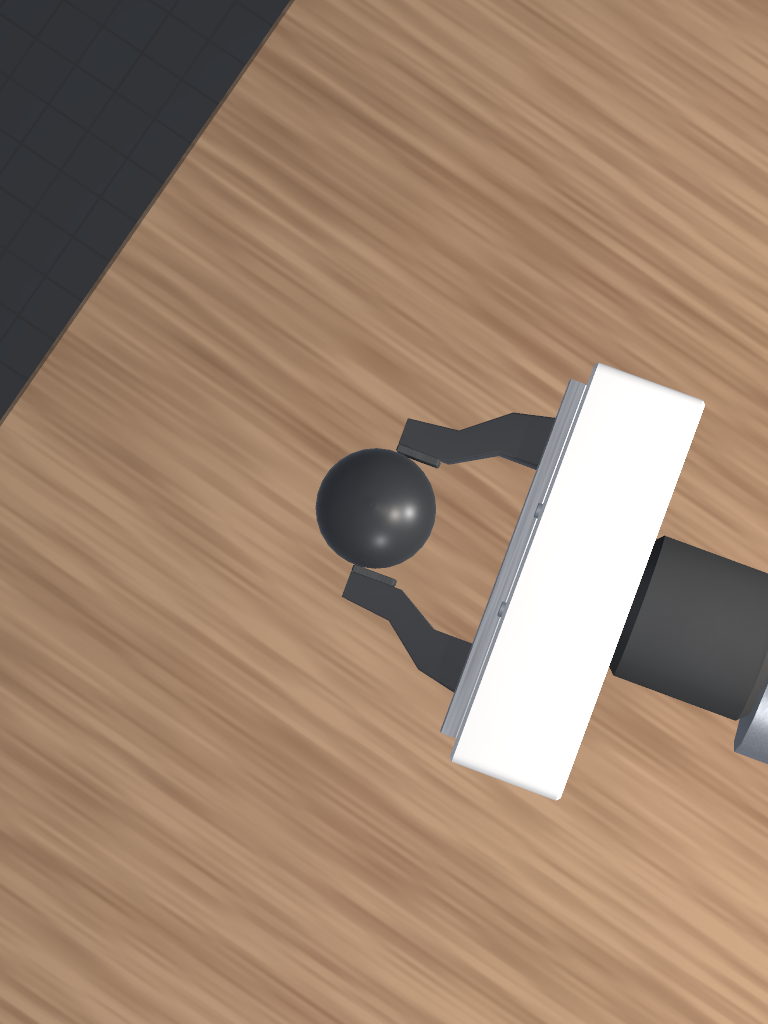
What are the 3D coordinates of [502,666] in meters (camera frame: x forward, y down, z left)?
(0.880, 0.049, -0.038)

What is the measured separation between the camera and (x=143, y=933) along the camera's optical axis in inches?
46.92

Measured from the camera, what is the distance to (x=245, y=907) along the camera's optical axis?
119.2cm

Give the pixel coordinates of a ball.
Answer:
(375, 508)

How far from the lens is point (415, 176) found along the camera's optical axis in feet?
3.960

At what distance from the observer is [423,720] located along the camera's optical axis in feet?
3.924

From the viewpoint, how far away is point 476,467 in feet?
3.940

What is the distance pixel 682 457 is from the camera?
881 mm

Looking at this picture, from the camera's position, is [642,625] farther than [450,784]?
No

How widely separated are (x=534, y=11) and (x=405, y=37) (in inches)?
2.28

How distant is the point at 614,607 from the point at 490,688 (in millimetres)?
47

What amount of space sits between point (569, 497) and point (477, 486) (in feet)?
1.048

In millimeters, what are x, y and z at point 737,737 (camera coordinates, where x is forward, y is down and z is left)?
(905, 74, -116)

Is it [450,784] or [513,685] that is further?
[450,784]

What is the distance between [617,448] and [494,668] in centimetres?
8.1

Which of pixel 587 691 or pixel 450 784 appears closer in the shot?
pixel 587 691

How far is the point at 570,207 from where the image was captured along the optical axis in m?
1.206

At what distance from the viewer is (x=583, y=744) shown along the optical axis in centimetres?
119.6
